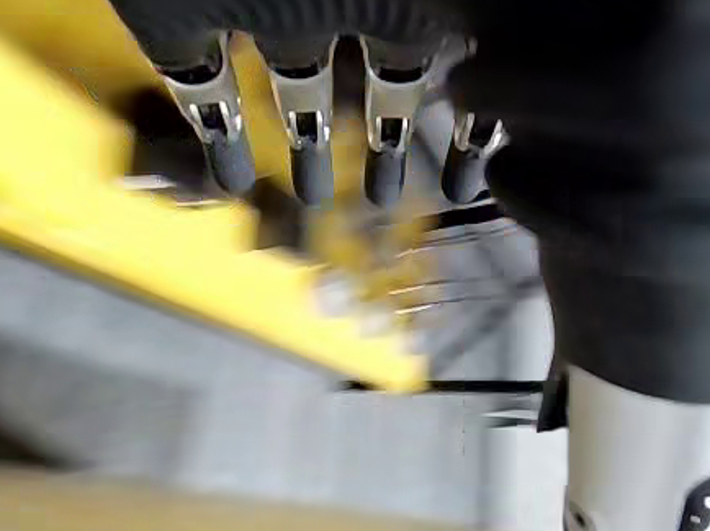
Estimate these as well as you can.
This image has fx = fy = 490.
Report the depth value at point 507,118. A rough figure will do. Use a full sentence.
Looking through the camera, point 507,118 is about 7 cm away.
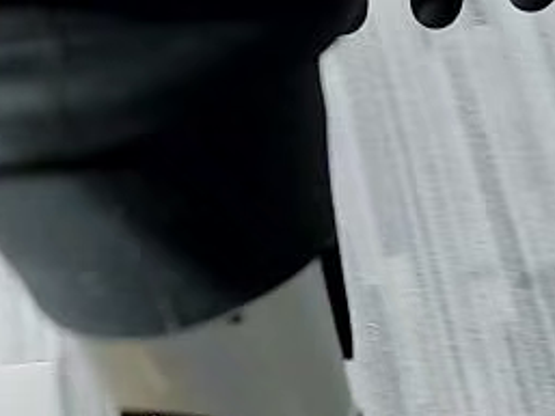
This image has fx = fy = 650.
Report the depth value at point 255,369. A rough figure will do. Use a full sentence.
Looking through the camera, point 255,369 is about 8 cm away.
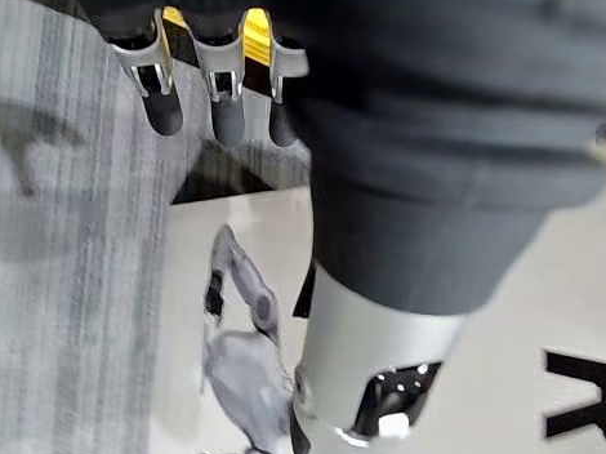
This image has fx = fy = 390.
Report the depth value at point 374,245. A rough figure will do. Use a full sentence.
Looking through the camera, point 374,245 is about 8 cm away.
